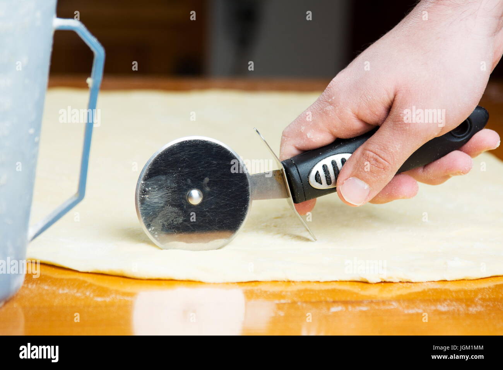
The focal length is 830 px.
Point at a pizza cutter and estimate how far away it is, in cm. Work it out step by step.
Position in the image: (225, 187)
Endpoints: (137, 209), (484, 124)
Span in the image = sqrt((484 - 137)^2 + (209 - 124)^2) = 357 px
Real span ≈ 19.5 cm
Distance = focal length * real span / span in the image = 830 * 19.5 / 357 = 45.3 cm
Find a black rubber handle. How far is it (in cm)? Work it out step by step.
Position in the image: (336, 154)
Endpoints: (288, 178), (487, 120)
Span in the image = sqrt((487 - 288)^2 + (178 - 120)^2) = 207 px
Real span ≈ 11.7 cm
Distance = focal length * real span / span in the image = 830 * 11.7 / 207 = 46.9 cm
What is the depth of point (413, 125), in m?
0.45
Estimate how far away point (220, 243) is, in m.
0.46
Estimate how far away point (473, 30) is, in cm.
44.9
